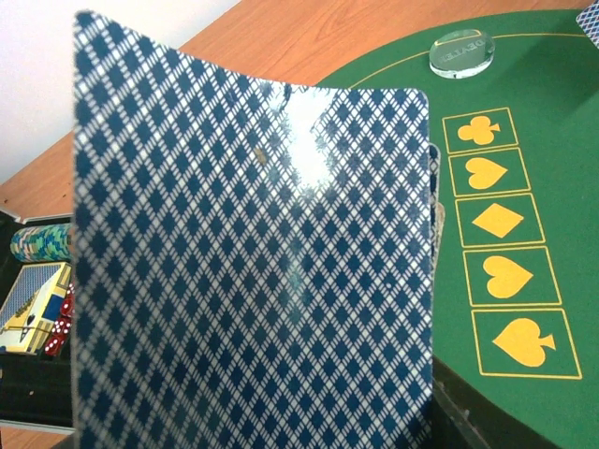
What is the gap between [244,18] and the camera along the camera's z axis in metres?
0.542

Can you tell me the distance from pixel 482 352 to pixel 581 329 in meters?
0.061

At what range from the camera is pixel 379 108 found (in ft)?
0.221

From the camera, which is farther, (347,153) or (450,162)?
(450,162)

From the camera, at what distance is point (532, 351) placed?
0.231 metres

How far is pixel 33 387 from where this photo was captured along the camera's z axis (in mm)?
336

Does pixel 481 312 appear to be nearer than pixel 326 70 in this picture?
Yes

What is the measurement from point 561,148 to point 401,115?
295mm

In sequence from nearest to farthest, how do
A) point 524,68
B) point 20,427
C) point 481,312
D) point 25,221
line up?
point 481,312 < point 20,427 < point 524,68 < point 25,221

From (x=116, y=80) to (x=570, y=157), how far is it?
33.4 cm

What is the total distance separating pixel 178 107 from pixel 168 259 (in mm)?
24

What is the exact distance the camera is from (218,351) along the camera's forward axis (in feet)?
0.200

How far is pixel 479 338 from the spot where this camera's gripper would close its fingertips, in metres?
0.197

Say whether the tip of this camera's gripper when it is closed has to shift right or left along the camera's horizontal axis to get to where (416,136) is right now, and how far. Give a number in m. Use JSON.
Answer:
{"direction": "right", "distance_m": 0.021}

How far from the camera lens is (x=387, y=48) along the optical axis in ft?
1.341

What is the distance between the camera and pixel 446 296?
0.264m

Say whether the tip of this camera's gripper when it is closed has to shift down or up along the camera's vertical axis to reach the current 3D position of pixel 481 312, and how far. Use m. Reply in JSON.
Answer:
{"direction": "down", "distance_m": 0.025}

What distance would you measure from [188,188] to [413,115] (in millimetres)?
42

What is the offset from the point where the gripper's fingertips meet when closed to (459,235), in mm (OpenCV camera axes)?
(124, -27, 187)

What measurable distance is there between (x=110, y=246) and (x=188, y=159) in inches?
0.69

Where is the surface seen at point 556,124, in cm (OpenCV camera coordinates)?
(21.5, -8.3, 29.9)

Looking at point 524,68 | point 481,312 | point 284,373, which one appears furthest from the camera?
point 524,68

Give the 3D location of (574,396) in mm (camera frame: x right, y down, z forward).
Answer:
(164, 101, 214)

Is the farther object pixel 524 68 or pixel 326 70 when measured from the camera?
pixel 326 70

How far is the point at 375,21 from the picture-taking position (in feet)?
1.448

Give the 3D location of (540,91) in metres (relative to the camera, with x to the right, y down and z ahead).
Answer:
(0.215, -0.119, 0.319)

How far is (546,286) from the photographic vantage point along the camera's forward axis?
246 millimetres
